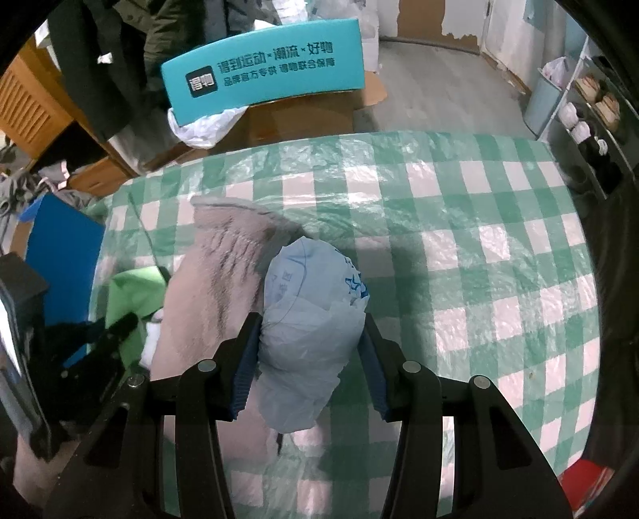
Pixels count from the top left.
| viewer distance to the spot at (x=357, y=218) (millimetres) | 212 |
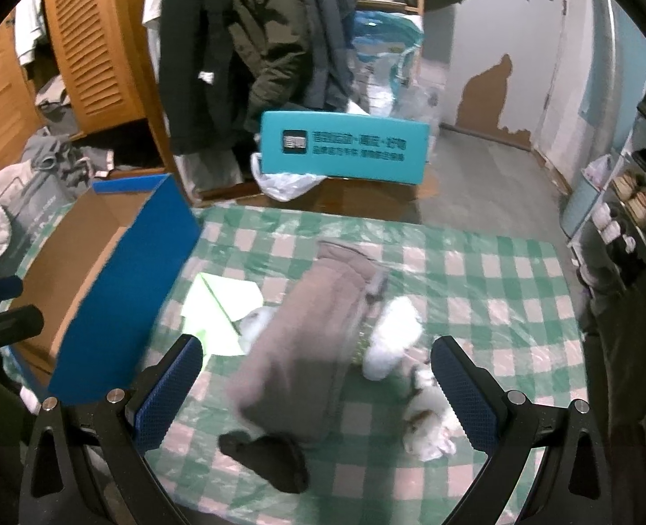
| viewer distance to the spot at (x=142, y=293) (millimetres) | 268 |
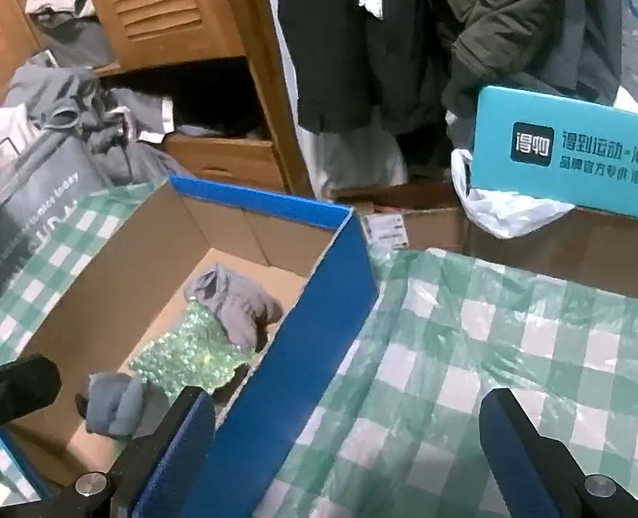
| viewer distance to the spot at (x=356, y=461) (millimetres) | 308 |
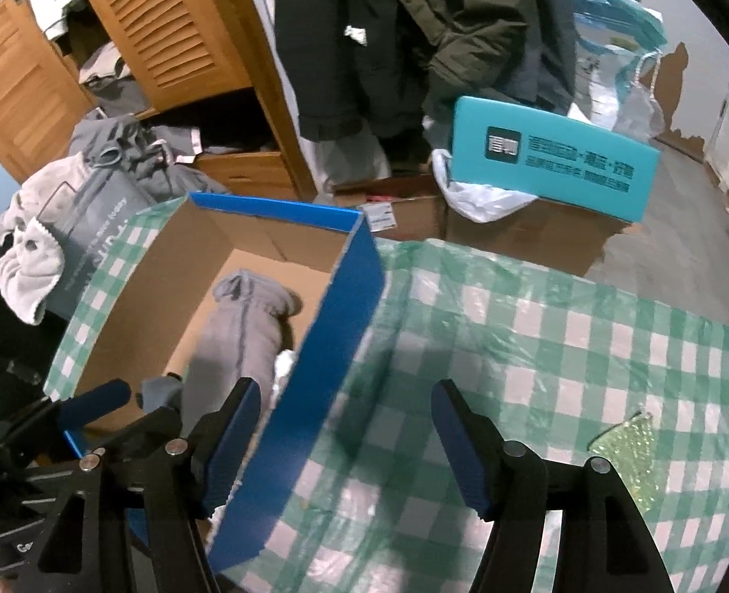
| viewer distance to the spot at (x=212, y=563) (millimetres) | 147 |
